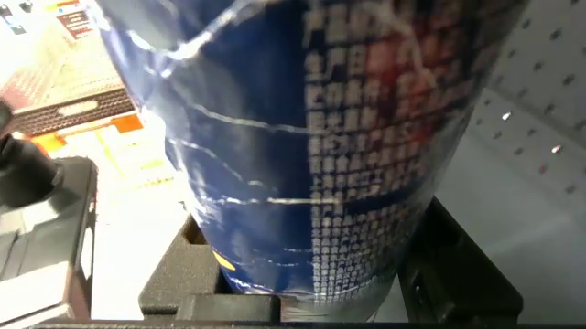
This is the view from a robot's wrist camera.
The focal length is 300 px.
(1) Please determine whether the surface at column 547, row 109 is closer to the camera than the surface at column 479, row 174. Yes or no?
Solution: yes
(2) Please determine whether the surface at column 533, row 237 is closer to the camera than the surface at column 104, row 109. Yes or no?
Solution: yes
(3) Please determine whether the surface at column 533, row 271 is closer to the camera than the surface at column 20, row 161. Yes or no?
Solution: yes
(4) how far away is the surface at column 478, row 164 from the camera in this shot
In mm, please. No need to be exact.
Solution: 310
